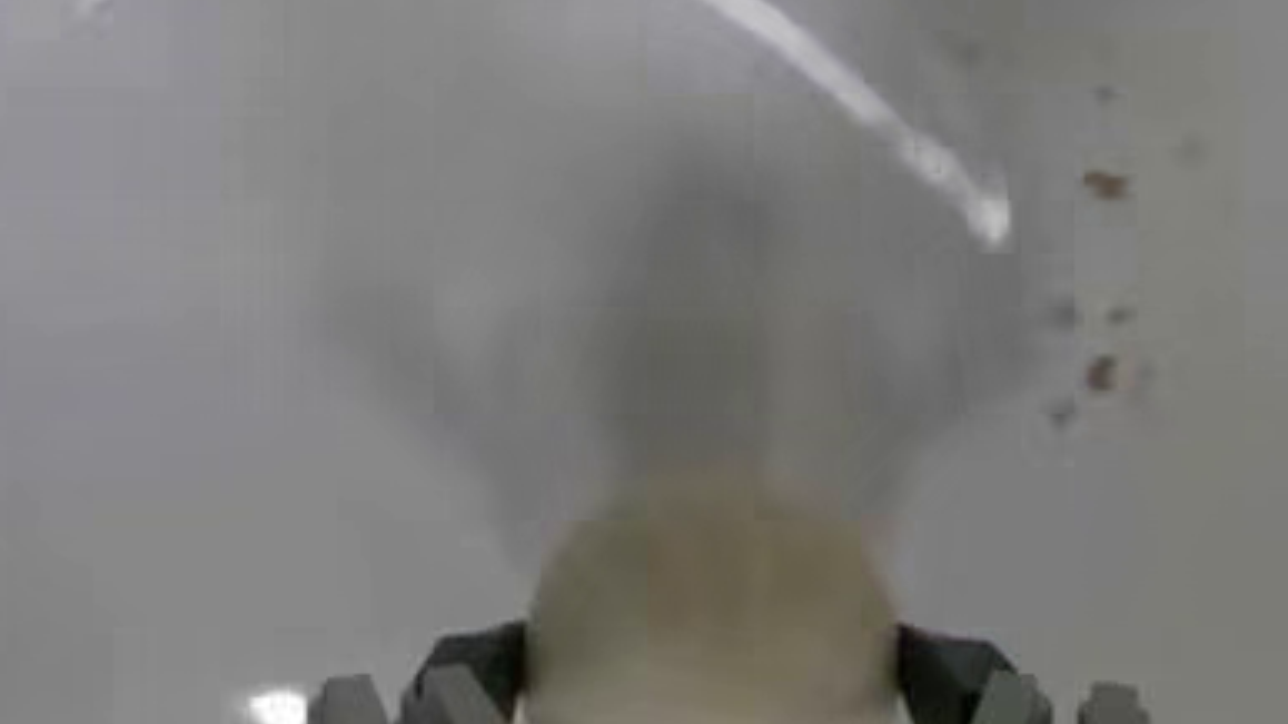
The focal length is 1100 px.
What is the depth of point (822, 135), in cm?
30.4
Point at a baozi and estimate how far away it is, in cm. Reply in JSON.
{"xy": [709, 618], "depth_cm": 22.7}
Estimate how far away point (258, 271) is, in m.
0.28
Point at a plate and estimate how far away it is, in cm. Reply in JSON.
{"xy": [15, 445], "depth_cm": 26.7}
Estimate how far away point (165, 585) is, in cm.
27.3
